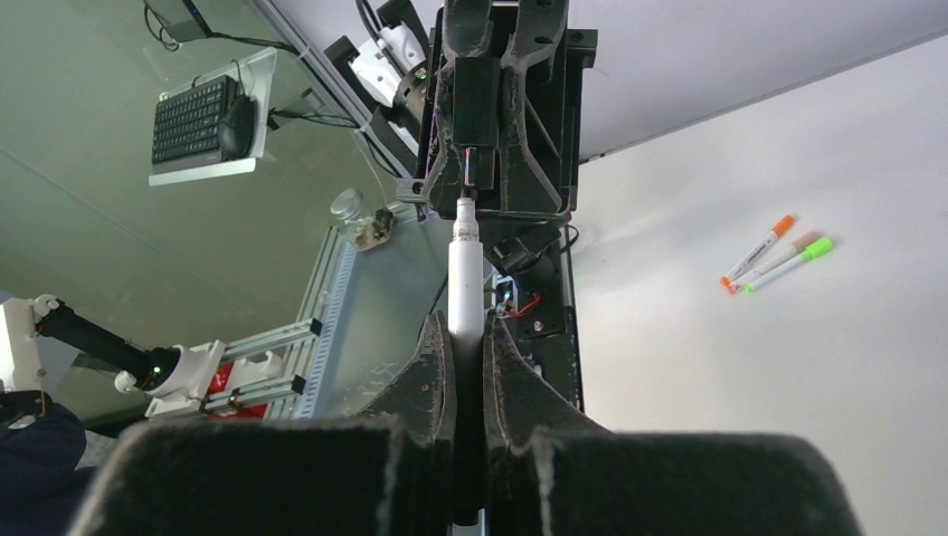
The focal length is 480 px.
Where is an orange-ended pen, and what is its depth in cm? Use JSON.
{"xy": [785, 223], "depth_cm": 59.7}
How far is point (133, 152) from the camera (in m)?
1.213
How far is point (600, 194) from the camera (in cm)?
79.1
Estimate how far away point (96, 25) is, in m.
0.951
